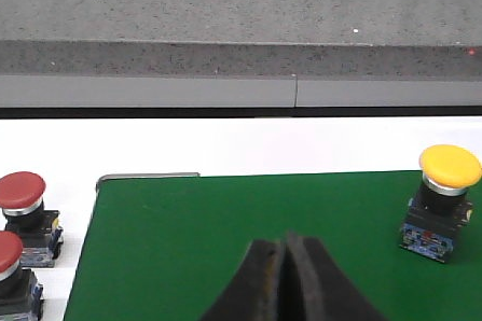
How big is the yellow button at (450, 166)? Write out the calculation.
Physical size: about 3.7 cm
Opposite edges: (421, 166), (481, 166)
Size in pixels = 481 - 421 = 60 px
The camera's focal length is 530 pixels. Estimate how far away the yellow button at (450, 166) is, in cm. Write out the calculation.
Depth = focal length * physical size / size in pixels = 530 * 3.7 / 60 = 32.7 cm
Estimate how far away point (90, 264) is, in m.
0.35
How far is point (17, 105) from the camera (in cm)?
58.8
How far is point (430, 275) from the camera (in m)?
0.35
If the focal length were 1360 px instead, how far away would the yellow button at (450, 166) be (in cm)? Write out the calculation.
Depth = focal length * physical size / size in pixels = 1360 * 3.7 / 60 = 83.9 cm
